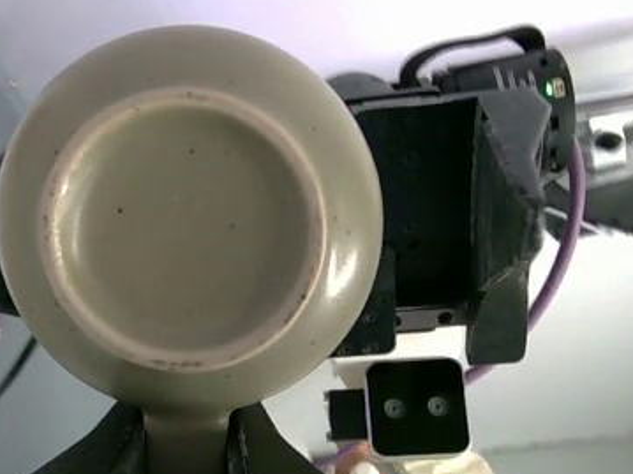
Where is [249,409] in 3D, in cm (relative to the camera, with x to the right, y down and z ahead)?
(-1.1, 3.0, 11.6)

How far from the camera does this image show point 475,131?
9.19 inches

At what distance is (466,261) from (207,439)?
0.548ft

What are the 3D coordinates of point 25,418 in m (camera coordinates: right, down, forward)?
(-0.267, 0.166, 0.595)

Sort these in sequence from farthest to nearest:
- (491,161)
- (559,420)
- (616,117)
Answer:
1. (559,420)
2. (616,117)
3. (491,161)

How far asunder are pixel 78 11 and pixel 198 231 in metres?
0.62

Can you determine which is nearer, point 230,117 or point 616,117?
point 230,117

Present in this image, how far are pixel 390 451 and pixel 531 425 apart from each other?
220.4cm

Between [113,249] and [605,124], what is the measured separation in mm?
836

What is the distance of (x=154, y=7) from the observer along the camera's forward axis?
666 mm

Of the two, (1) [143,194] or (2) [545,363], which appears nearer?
(1) [143,194]

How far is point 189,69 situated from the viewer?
10.3 centimetres

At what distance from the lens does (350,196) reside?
0.11 m

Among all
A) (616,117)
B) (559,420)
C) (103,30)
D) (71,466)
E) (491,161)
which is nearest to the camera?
(71,466)

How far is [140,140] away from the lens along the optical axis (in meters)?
0.10

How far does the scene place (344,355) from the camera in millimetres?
276

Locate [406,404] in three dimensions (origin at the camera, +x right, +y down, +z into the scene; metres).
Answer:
(0.037, 0.070, 0.292)

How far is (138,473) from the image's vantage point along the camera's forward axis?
95mm

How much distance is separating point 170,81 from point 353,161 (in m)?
0.03

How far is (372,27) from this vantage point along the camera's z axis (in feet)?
2.44

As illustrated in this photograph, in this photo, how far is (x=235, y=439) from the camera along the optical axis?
105 millimetres

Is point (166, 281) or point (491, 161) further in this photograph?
point (491, 161)
